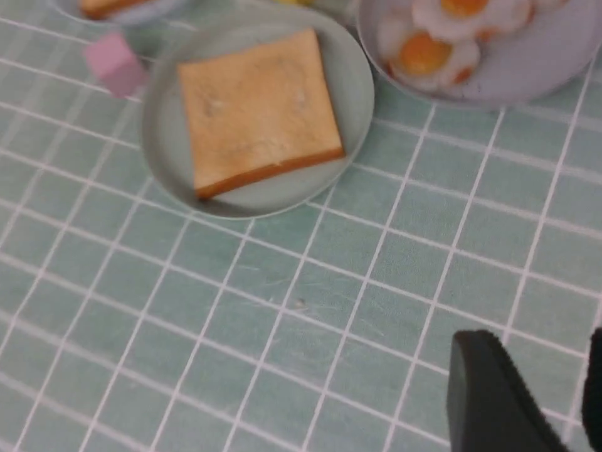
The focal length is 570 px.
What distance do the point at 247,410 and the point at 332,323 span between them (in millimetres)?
83

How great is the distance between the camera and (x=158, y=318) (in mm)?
431

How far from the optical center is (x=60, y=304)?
1.494 feet

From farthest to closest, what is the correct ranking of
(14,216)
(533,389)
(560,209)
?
(14,216) → (560,209) → (533,389)

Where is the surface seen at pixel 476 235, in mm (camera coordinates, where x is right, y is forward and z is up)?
(123, 396, -6)

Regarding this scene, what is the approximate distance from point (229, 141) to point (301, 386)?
0.19 m

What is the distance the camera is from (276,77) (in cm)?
44.6

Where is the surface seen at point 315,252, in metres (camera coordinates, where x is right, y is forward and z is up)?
(0.010, 0.420, -0.019)

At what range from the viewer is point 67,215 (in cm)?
48.5

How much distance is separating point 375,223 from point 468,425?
336 millimetres

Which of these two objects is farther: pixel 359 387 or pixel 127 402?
pixel 127 402

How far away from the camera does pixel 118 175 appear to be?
48.8cm

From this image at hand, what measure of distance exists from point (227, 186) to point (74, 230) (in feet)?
0.46

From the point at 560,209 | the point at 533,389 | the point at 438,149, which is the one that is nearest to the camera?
the point at 533,389

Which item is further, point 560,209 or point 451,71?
point 451,71

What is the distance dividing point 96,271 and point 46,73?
0.22 m

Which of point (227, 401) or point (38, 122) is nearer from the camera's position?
point (227, 401)

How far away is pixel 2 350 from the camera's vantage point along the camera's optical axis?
45.3 centimetres

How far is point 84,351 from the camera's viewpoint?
436 mm

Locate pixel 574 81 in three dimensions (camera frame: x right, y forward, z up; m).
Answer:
(0.203, 0.422, 0.107)

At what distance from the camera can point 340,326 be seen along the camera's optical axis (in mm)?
395

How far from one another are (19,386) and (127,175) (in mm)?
185

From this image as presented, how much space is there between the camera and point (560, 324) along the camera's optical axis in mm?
361
